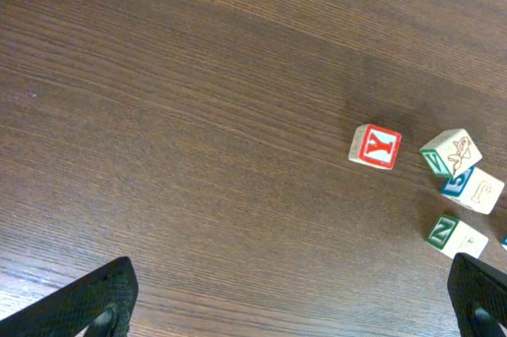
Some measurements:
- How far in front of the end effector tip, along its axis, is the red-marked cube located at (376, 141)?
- 16.4 centimeters
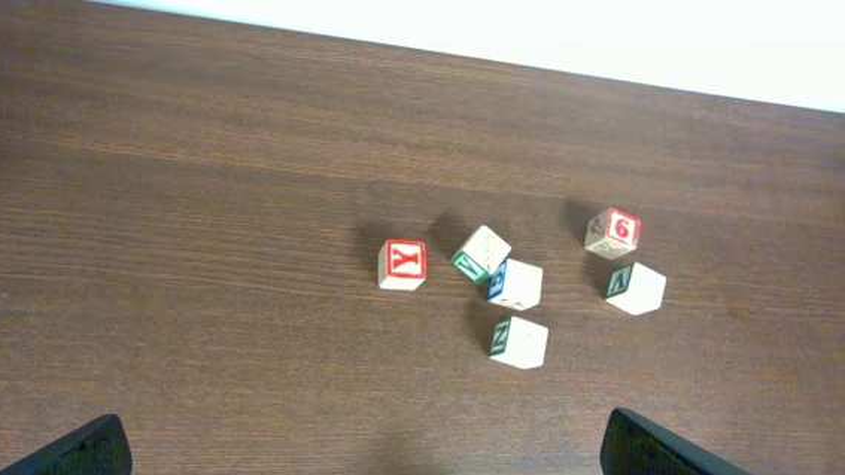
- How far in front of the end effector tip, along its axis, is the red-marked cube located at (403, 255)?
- 26.1 centimeters
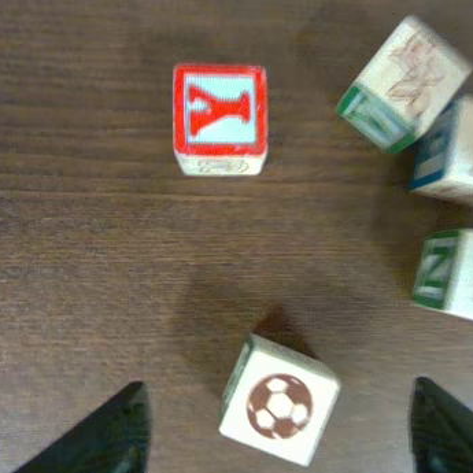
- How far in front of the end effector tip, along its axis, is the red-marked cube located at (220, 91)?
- 8.2 centimeters
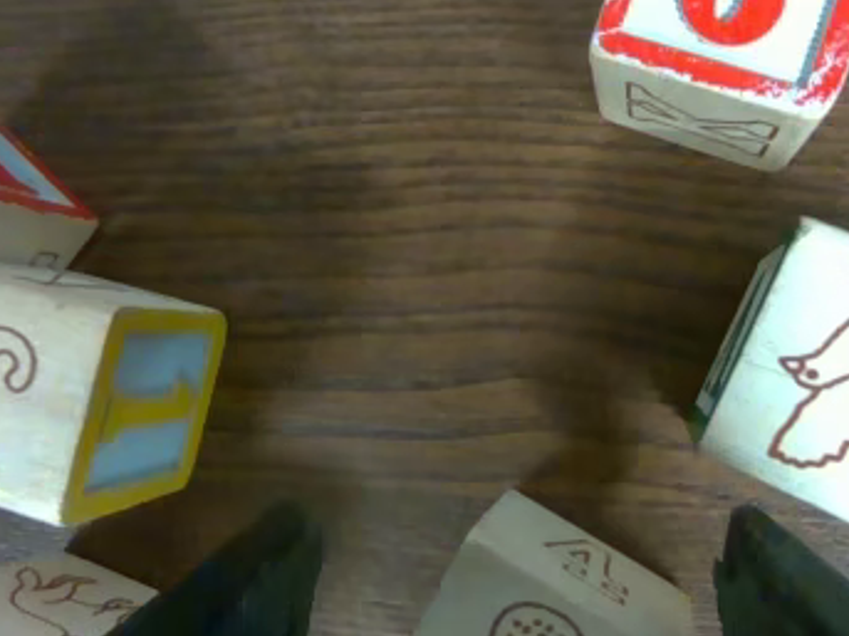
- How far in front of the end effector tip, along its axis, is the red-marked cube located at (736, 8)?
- 2.7 centimeters
